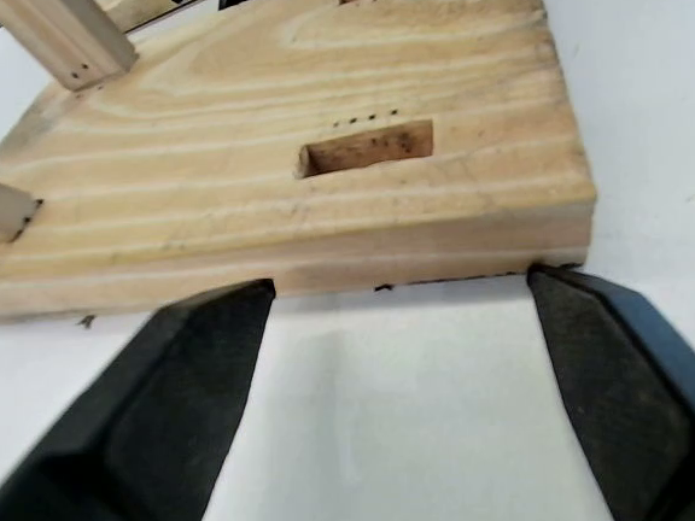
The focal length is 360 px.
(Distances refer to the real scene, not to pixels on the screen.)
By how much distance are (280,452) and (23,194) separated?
0.141m

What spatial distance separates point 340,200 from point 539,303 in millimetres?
58

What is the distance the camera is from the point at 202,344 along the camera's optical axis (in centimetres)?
7.1

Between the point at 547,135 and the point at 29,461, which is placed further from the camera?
the point at 547,135

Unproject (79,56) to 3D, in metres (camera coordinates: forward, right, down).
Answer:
(0.201, -0.135, -0.103)

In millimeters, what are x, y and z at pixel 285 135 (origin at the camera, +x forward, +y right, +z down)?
(122, -20, -40)

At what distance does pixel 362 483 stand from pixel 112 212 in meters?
0.118

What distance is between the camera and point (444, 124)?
0.098m

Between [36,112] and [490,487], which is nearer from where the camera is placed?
[490,487]

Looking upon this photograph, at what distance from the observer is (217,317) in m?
0.076

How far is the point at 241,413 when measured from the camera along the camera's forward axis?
0.081 m

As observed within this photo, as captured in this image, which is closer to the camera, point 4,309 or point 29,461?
point 29,461

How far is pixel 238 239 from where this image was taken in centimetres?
10.4

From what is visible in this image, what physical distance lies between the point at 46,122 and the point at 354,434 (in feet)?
0.748

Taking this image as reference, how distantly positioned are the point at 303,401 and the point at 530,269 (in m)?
0.074

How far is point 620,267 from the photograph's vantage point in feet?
0.298

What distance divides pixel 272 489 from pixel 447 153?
0.098 metres

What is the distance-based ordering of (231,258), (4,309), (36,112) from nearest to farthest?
(231,258) < (4,309) < (36,112)

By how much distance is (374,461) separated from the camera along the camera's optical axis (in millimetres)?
91

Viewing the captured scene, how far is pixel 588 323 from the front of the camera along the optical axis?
0.212 feet

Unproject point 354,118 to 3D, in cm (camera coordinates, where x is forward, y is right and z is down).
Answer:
(11.5, 0.2, -4.4)

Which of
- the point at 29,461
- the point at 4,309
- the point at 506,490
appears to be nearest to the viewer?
the point at 29,461

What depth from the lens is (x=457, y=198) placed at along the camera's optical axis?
8.4 cm
